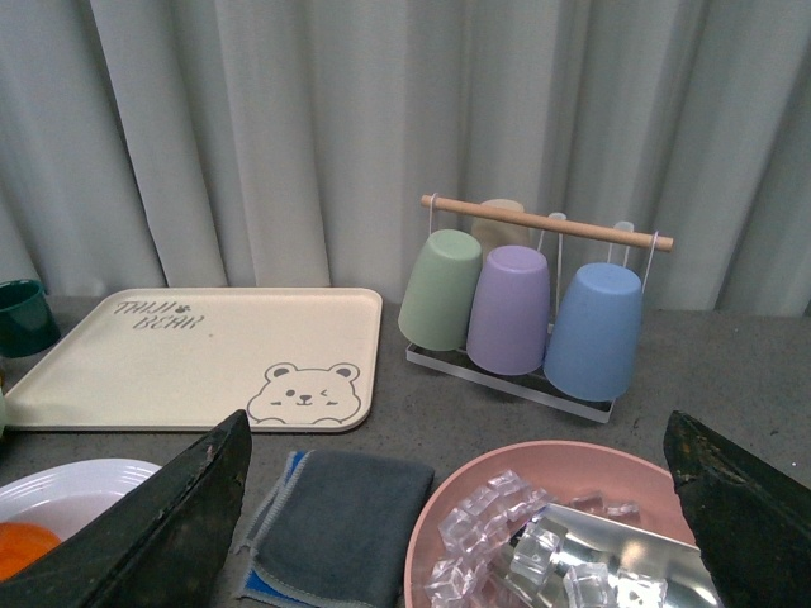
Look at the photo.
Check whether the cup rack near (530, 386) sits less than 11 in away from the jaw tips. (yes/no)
No
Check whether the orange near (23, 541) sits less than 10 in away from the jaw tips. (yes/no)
No
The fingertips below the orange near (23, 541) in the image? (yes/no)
No
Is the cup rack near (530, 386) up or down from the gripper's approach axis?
Down
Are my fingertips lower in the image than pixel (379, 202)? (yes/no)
Yes
